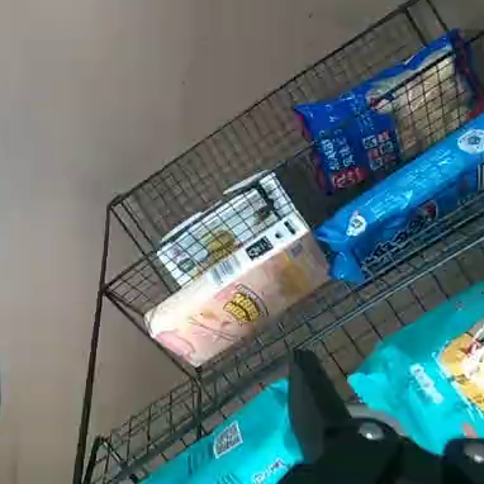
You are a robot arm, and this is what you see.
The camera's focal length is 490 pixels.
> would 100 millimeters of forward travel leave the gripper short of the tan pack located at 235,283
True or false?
true
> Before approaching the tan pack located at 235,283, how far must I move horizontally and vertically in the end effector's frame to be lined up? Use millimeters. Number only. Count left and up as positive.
[-57, -54]
